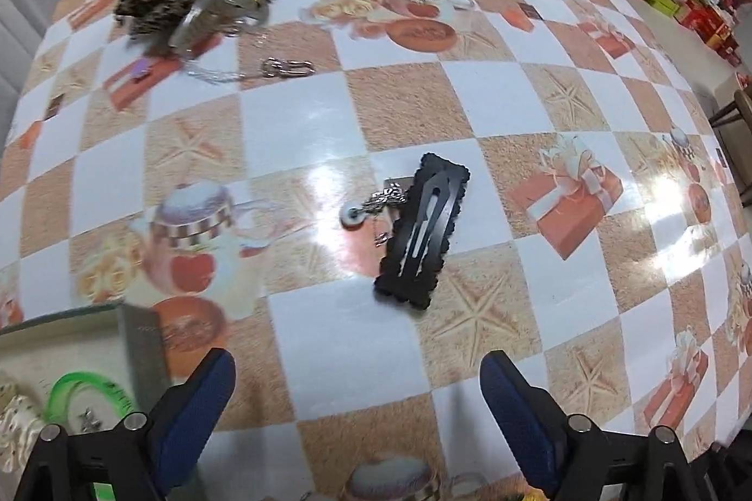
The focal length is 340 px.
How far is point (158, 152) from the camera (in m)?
0.17
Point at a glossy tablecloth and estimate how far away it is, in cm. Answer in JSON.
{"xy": [298, 117], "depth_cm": 18.0}
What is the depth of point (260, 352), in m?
0.15
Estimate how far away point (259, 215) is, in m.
0.17
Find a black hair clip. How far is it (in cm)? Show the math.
Location: (424, 230)
Edge pixels: (395, 222), (449, 239)
Apparent size = sqrt((449 - 395)^2 + (239 - 222)^2) = 57 px
Physical size ≈ 2.8 cm
Distance from the camera = focal length * physical size / apparent size = 340 * 2.8 / 57 = 16.7 cm
